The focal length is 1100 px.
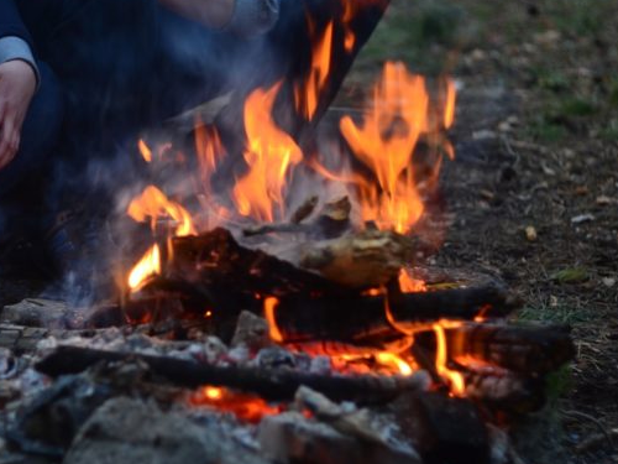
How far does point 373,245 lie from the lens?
8.30 ft

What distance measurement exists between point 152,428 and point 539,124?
14.0ft

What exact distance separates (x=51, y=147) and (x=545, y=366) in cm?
174

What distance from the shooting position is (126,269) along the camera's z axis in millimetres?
3002

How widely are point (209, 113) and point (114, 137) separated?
536mm

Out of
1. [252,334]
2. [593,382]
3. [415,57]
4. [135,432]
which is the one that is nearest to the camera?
[135,432]

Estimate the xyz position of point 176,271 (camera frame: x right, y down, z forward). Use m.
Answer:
(-0.33, 0.10, 2.70)

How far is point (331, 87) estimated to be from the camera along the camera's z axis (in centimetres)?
422

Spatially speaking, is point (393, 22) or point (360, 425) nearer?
point (360, 425)

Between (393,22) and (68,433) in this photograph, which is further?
(393,22)

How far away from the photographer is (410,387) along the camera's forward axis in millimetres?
2494

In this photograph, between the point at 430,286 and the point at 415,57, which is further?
the point at 415,57

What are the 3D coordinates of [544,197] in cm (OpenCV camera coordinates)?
(107, -16, 508)

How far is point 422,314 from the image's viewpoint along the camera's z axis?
8.82ft

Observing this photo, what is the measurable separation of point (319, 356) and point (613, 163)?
324 cm

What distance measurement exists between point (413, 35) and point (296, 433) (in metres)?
5.84

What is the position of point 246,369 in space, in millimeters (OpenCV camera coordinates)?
(-137, 300, 2398)

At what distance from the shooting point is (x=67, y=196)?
365cm

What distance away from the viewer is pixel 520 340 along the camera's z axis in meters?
2.56

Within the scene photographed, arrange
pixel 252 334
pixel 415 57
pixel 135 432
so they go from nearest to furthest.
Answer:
pixel 135 432 → pixel 252 334 → pixel 415 57

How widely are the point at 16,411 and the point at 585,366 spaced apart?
1.75 metres

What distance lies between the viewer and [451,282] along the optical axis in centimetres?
296

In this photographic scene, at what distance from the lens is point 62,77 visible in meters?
3.58
